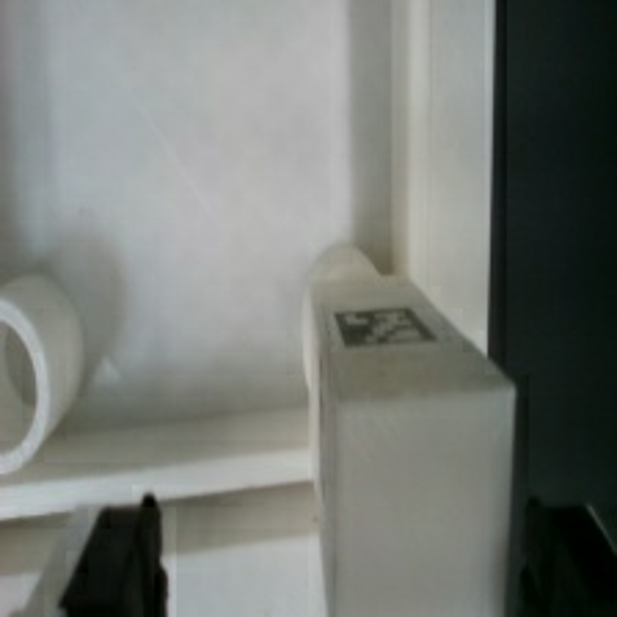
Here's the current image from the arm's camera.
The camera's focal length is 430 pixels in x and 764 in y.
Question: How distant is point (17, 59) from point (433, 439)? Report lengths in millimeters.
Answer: 158mm

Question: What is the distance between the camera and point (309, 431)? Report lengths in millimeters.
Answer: 156mm

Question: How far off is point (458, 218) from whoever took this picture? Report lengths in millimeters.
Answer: 143mm

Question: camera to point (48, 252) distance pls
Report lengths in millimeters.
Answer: 159mm

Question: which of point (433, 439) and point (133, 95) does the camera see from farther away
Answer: point (133, 95)

